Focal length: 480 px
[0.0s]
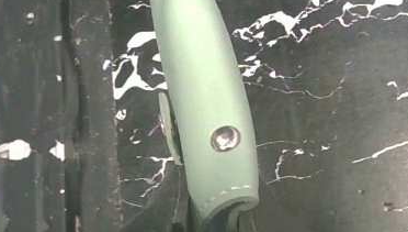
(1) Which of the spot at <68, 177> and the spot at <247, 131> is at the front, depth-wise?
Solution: spot at <247, 131>
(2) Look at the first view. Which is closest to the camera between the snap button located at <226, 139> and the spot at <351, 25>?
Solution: snap button located at <226, 139>
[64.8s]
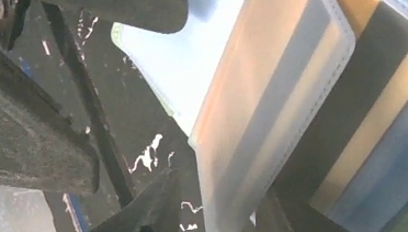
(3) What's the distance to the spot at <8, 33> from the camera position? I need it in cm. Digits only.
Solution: 37.6
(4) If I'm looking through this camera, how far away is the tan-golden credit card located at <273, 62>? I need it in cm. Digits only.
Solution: 12.8
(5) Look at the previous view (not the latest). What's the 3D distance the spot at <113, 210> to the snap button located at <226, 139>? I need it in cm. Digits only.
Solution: 18.1
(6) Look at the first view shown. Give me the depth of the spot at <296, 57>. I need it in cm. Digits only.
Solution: 25.6
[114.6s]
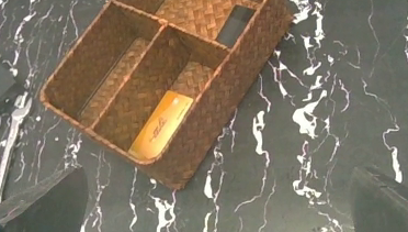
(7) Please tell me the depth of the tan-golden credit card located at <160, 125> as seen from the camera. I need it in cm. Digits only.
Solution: 57.1
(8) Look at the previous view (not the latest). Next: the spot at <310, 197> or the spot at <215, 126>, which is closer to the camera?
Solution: spot at <310, 197>
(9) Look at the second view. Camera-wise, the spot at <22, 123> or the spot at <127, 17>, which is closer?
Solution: spot at <22, 123>
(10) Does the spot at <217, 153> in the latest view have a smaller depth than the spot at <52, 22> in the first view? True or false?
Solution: False
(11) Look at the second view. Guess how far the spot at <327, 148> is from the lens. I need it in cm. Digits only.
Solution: 13.3
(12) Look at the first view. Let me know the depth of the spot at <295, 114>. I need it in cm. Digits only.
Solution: 24.9
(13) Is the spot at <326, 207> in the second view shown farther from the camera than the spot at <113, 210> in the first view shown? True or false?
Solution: False
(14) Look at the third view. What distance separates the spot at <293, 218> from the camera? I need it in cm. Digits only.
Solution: 48.4
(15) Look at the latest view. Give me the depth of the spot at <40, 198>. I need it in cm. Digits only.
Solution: 11.5
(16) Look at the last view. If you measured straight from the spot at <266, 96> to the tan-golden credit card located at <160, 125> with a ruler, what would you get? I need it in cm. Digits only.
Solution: 13.1
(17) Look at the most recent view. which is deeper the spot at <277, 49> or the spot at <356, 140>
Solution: spot at <277, 49>
